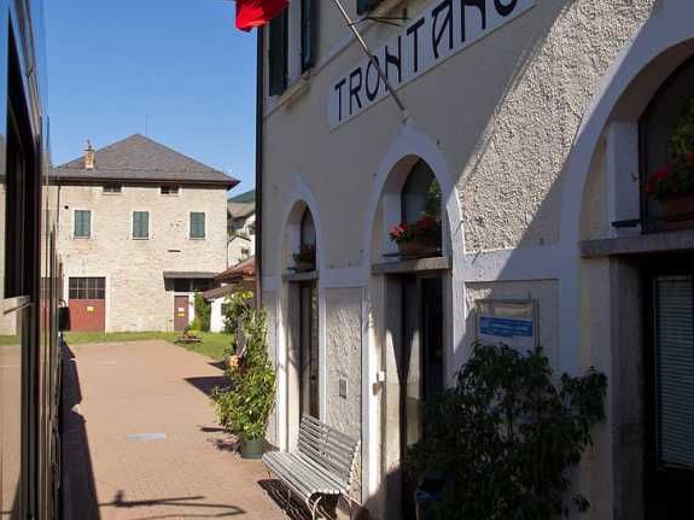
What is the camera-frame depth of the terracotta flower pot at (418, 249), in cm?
646.5
